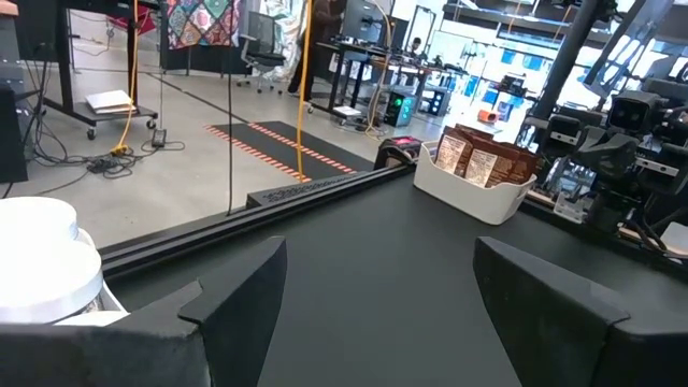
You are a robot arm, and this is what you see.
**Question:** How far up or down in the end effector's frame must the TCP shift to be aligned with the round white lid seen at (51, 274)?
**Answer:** Down 2.5cm.

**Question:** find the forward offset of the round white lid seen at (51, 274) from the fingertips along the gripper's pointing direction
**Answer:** Around 2.9cm.

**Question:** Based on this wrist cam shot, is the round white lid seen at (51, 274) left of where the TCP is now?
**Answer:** Yes.

